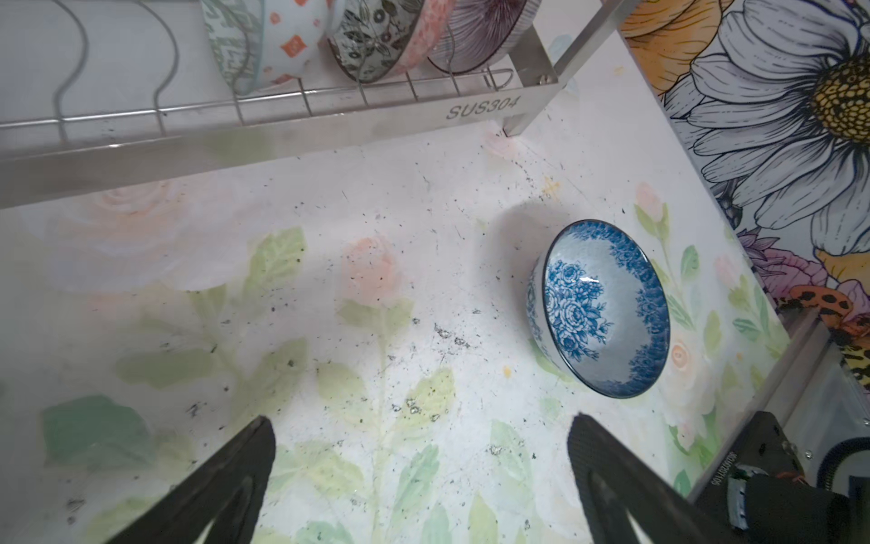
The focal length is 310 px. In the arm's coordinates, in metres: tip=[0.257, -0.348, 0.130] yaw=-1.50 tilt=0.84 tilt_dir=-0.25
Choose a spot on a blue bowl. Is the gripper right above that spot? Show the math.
Blue bowl: at (607, 306)
Spot straight below the gripper: (361, 404)
Gap right in the picture ≈ 0.202 m
Gap up in the picture ≈ 0.066 m
Picture right, in the arm's axes = (cos(yaw), sin(yaw)) = (cos(-1.50), sin(-1.50)) = (0.071, -0.997)
Picture up, in the arm's axes = (-sin(yaw), cos(yaw)) = (0.997, 0.071)
Move = gap right × picture right + gap up × picture up = 0.202 × (0.071, -0.997) + 0.066 × (0.997, 0.071) = (0.080, -0.197) m
Target = tip + move = (0.257, -0.348) + (0.080, -0.197) = (0.337, -0.545) m
Length of the move = √(0.080² + (-0.197)²) = 0.213 m
Lined up (within 0.02 m)? 0.213 ≥ 0.02, so no
